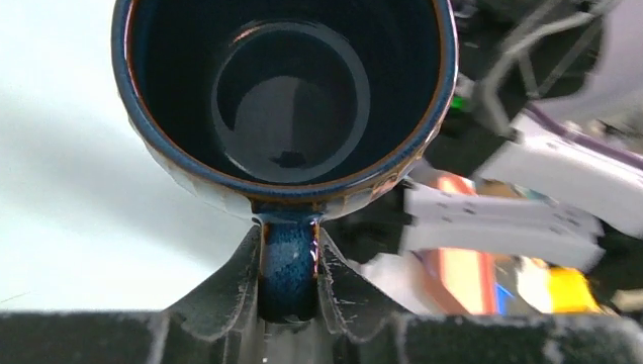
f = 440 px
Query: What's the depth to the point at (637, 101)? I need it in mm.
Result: approx. 671 millimetres
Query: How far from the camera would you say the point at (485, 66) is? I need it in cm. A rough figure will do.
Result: approx. 26 centimetres
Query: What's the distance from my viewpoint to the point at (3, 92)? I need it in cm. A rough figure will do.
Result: approx. 34 centimetres
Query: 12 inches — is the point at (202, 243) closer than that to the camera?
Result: no
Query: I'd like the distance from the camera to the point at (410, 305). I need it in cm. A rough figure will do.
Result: approx. 73 centimetres
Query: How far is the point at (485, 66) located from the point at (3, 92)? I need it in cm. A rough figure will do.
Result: approx. 37 centimetres
